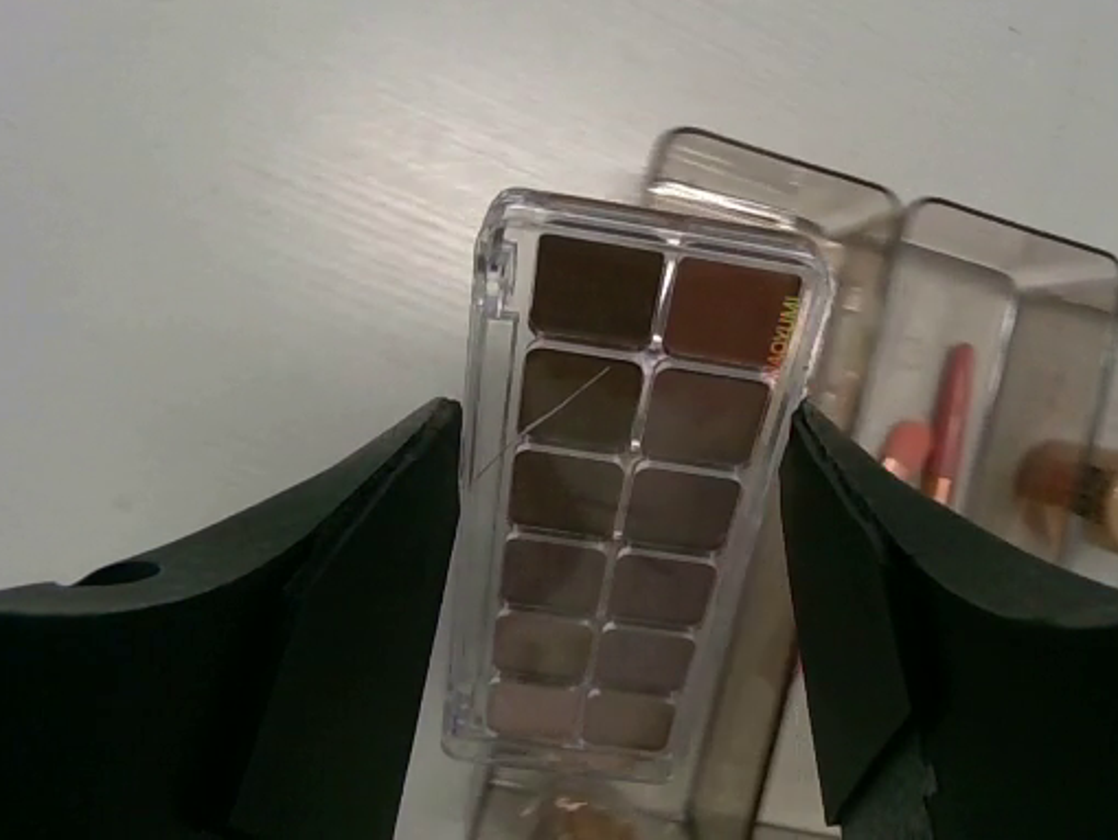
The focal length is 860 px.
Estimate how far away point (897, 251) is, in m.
0.325
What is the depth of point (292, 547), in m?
0.083
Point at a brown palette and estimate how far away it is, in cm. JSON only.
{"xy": [625, 472], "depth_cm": 14.8}
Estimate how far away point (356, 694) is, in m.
0.093
